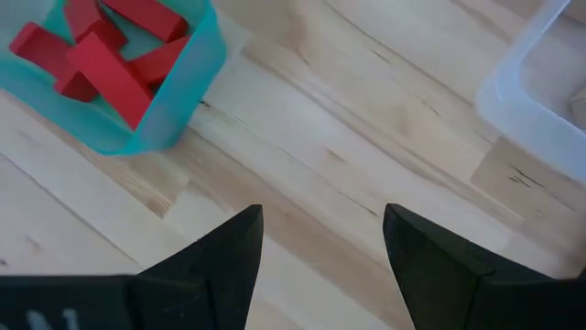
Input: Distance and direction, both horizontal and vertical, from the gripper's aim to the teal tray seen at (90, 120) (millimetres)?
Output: 185 millimetres left; 6 millimetres up
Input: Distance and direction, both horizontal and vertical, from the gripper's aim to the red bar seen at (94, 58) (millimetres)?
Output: 168 millimetres left; 55 millimetres up
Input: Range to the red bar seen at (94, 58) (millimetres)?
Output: roughly 225 millimetres
